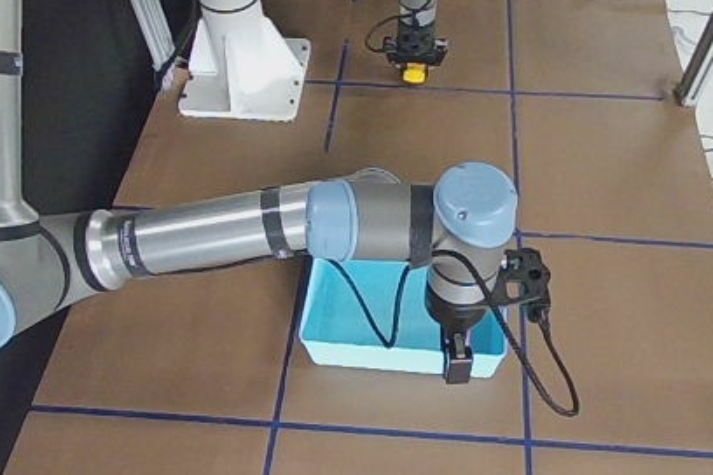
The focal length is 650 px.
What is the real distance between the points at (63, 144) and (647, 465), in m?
1.20
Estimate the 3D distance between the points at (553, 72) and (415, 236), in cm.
106.2
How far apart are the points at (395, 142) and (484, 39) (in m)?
0.41
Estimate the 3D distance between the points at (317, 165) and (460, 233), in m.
0.81
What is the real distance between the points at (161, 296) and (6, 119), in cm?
60.9
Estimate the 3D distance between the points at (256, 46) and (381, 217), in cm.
92.4
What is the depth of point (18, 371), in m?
1.16
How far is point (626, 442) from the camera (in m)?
1.01
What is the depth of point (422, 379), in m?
1.06
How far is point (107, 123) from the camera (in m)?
1.45
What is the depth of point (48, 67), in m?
1.16
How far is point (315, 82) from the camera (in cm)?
147.2
